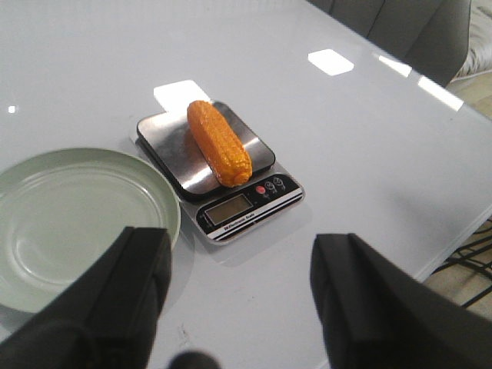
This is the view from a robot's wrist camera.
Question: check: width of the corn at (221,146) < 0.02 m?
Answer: Nope

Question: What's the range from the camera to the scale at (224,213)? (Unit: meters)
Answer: Roughly 0.418 m

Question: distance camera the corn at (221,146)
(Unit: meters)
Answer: Roughly 0.417 m

